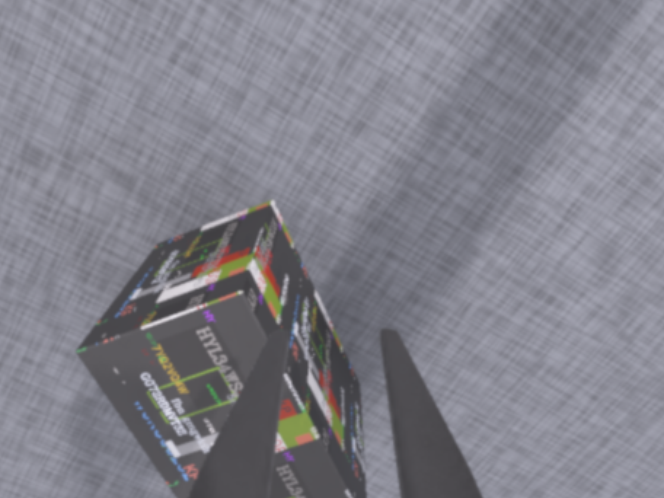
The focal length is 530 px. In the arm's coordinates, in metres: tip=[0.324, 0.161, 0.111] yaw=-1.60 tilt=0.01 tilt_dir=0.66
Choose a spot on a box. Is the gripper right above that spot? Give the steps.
Box: pixel (206, 356)
Going straight down, the gripper lands at: (336, 169)
Error right in the image ≈ -0.047 m
Error up in the image ≈ -0.042 m
Image right, in the arm's axes = (cos(yaw), sin(yaw)) = (cos(-1.60), sin(-1.60)) = (-0.029, -1.000)
Image up, in the arm's axes = (-sin(yaw), cos(yaw)) = (1.000, -0.029)
Move = error right · image right + error up · image up = -0.047 · (-0.029, -1.000) + (-0.042) · (1.000, -0.029) = (-0.041, 0.048) m
New position = tip + move = (0.324, 0.161) + (-0.041, 0.048) = (0.283, 0.209) m
Length of the move = √((-0.041)² + 0.048²) = 0.063 m
Lined up (within 0.02 m)? 0.063 ≥ 0.02, so no
